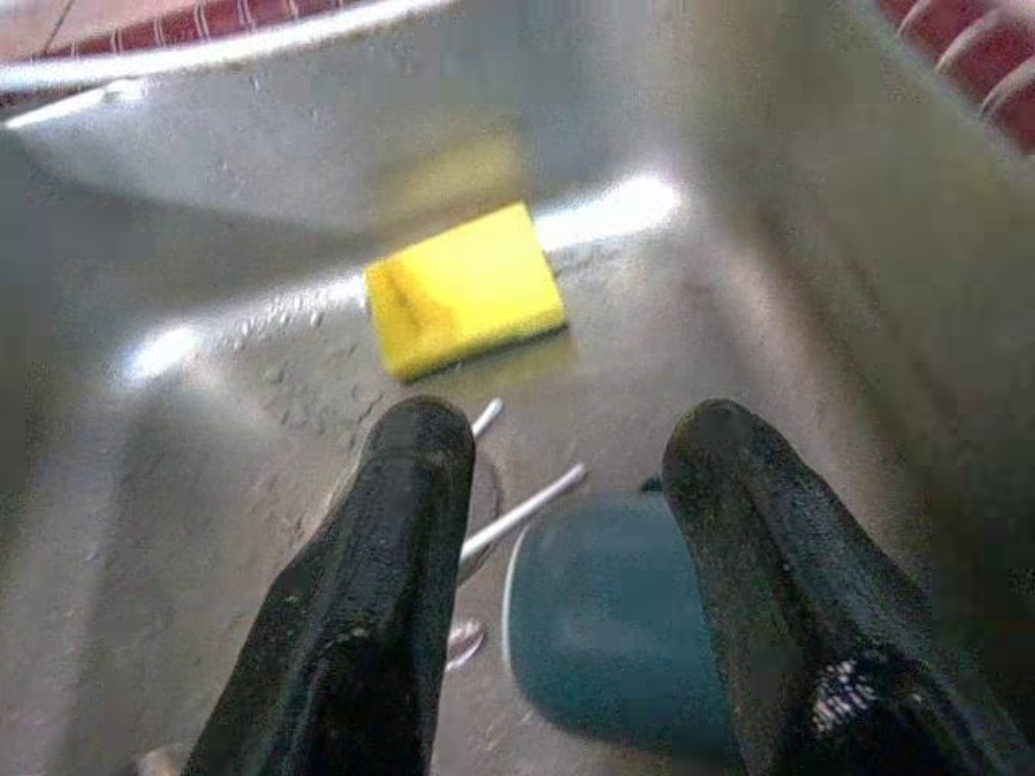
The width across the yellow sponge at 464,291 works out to 9 centimeters.
